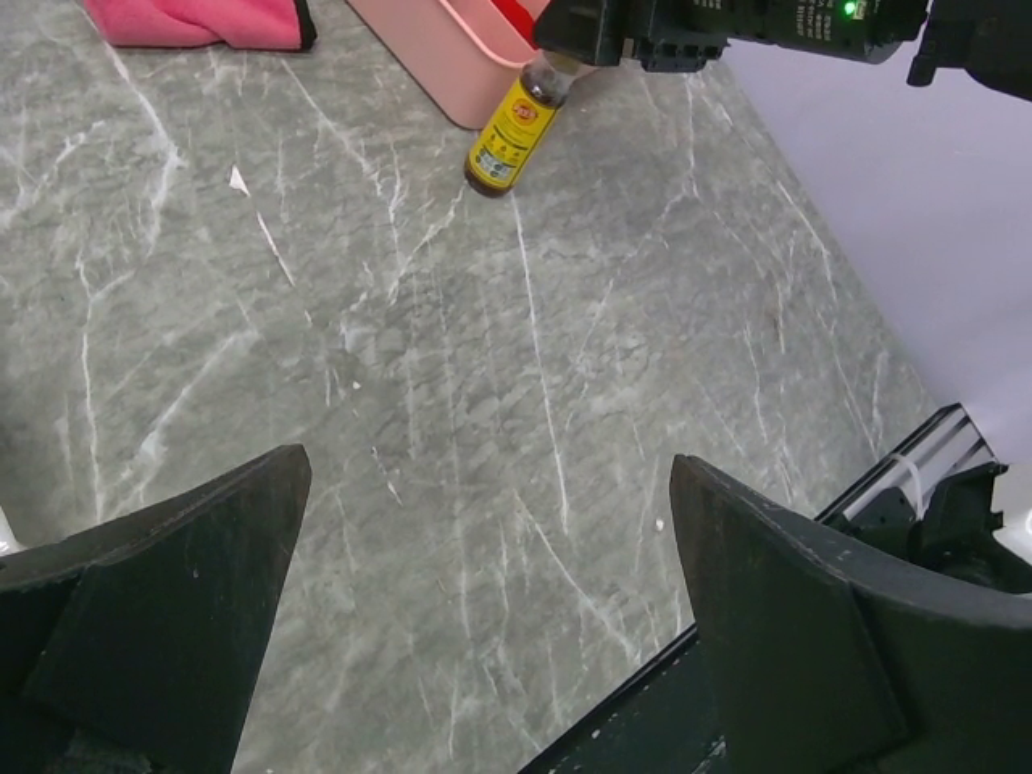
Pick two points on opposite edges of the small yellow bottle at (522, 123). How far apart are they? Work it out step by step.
Real size ≈ 3.7 cm
Endpoints: (499, 109), (543, 136)
Size in pixels = √((543 − 499)² + (136 − 109)²) = 52 px
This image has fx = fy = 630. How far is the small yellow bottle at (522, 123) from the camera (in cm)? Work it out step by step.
Depth = focal length × real size ÷ size in pixels = 630 × 3.7 ÷ 52 = 44.8 cm
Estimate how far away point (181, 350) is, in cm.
36.9
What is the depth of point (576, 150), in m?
0.577
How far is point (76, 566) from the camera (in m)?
0.077
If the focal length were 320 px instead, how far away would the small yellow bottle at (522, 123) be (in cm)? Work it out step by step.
Depth = focal length × real size ÷ size in pixels = 320 × 3.7 ÷ 52 = 22.8 cm
